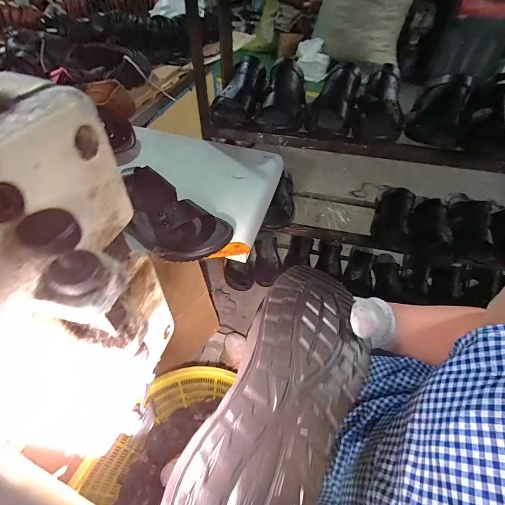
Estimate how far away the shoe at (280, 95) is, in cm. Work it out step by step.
Edge pixels: (294, 59), (270, 133)
Real size across the line of sight ≈ 18.5 cm
Size in pixels = √((294 − 270)² + (133 − 59)²) = 78 px
Focal length ≈ 290 px
Depth = focal length × real size / size in pixels = 290 × 18.5 / 78 = 68.8 cm
